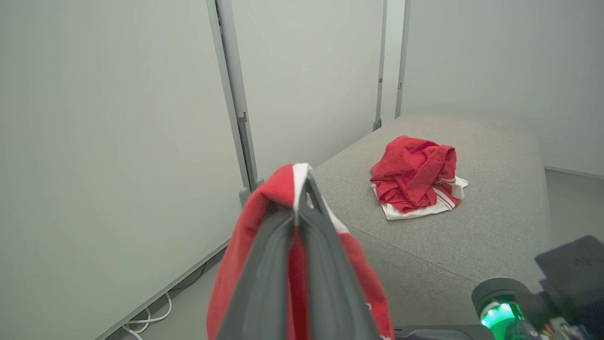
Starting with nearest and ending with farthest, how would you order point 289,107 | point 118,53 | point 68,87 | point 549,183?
point 68,87 < point 118,53 < point 289,107 < point 549,183

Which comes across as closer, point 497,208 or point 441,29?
point 497,208

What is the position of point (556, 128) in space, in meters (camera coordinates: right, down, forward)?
(1.179, -0.159, 1.011)

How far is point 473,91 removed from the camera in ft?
3.847

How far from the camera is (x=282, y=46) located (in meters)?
0.821

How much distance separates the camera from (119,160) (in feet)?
1.709

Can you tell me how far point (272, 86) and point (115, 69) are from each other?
463 millimetres

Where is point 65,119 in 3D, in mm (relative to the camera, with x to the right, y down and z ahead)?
(-470, -86, 432)

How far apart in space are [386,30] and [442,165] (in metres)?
1.240

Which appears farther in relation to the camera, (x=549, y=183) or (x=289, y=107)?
(x=549, y=183)

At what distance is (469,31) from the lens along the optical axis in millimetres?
1088

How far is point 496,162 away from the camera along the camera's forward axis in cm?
60.3

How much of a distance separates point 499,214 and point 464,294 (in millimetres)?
189

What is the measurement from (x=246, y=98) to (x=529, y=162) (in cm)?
85.9

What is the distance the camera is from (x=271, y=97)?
2.751 ft

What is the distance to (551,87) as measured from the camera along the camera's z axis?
0.964 m

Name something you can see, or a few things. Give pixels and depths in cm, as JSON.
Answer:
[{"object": "grey seat", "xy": [476, 236], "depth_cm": 39.4}]

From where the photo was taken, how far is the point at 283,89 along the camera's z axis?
88.1 cm
